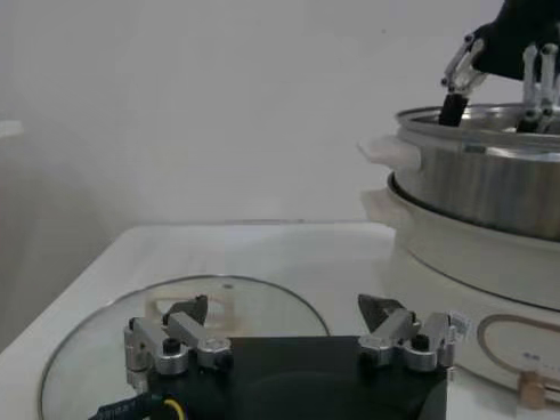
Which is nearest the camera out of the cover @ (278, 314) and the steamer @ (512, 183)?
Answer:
the steamer
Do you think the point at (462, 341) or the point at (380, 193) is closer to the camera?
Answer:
the point at (462, 341)
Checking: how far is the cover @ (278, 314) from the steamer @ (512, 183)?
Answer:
10.6 inches
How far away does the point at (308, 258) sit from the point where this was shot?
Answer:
22.4 inches
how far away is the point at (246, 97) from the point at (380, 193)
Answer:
13.2 inches
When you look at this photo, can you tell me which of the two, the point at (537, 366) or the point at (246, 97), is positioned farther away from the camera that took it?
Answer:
the point at (246, 97)
